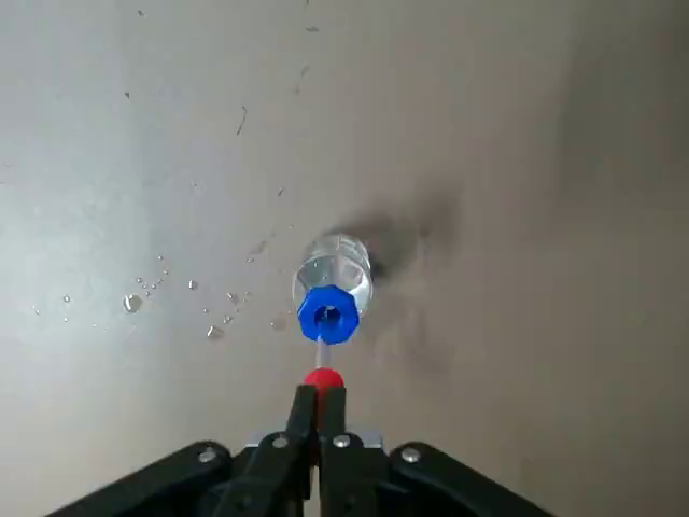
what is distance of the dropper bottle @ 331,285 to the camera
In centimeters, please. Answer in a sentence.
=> Relative to the camera, the dropper bottle @ 331,285 sits at a depth of 24.5 centimeters.
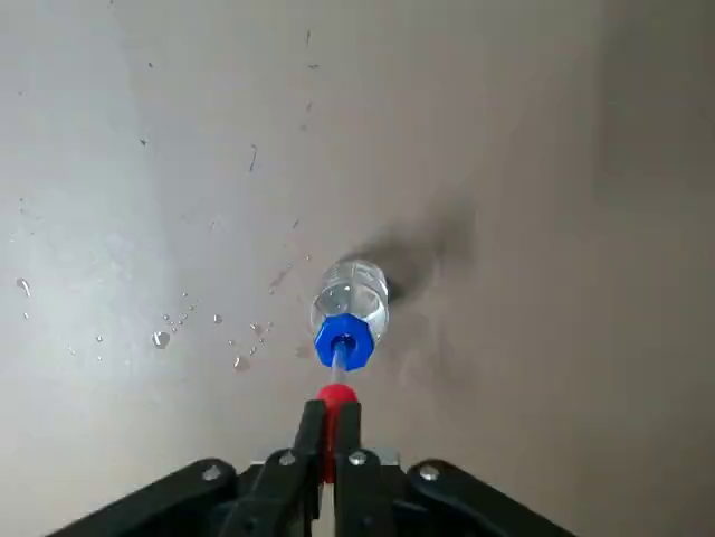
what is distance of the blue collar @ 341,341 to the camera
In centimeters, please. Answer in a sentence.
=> Relative to the camera, the blue collar @ 341,341 sits at a depth of 25.9 centimeters.
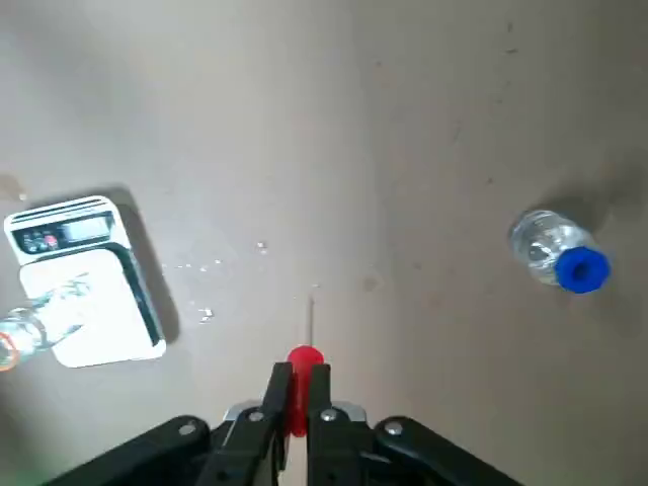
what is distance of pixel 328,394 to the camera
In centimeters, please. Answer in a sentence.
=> Relative to the camera, pixel 328,394 sits at a depth of 12.4 centimeters.
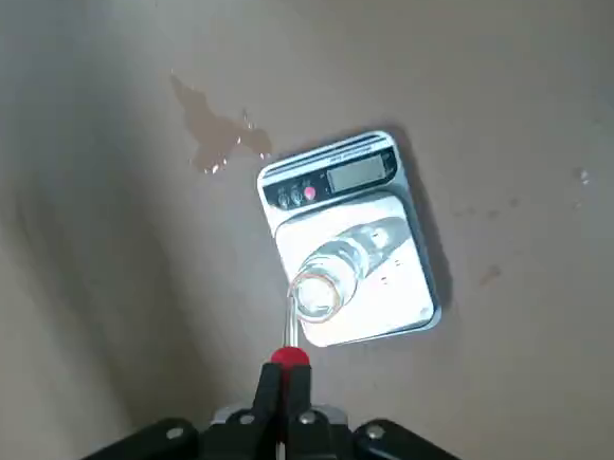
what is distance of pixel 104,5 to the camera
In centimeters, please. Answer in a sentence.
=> Relative to the camera, pixel 104,5 sits at a depth of 46.1 centimeters.
